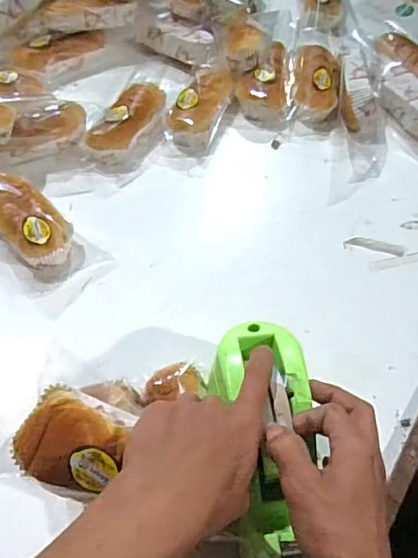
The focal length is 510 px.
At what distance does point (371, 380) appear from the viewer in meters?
0.52

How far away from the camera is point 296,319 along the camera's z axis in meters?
0.56

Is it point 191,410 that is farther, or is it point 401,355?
point 401,355

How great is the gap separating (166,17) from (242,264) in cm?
46.2

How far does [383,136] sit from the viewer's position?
0.72 metres

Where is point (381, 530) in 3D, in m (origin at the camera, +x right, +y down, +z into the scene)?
(0.104, 0.151, 0.304)

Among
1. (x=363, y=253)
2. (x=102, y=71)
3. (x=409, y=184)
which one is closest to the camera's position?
(x=363, y=253)

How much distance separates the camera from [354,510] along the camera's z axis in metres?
0.30

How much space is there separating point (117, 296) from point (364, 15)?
2.269 feet

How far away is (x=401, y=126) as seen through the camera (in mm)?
727

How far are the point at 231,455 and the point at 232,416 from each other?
30 millimetres

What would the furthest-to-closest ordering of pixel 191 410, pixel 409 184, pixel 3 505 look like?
pixel 409 184
pixel 3 505
pixel 191 410

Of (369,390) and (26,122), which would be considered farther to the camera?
(26,122)

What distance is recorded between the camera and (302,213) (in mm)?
641

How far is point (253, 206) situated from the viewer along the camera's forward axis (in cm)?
64.4

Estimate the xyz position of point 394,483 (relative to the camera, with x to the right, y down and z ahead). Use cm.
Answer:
(16.4, 18.1, 44.8)

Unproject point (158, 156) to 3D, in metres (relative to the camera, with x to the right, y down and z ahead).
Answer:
(-0.069, -0.165, 0.687)

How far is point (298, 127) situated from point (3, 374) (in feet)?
1.68

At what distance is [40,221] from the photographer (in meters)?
0.56

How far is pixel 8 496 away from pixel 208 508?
0.794 feet

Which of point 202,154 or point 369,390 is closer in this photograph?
point 369,390

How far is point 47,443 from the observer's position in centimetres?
32.8

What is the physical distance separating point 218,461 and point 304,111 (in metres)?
0.56
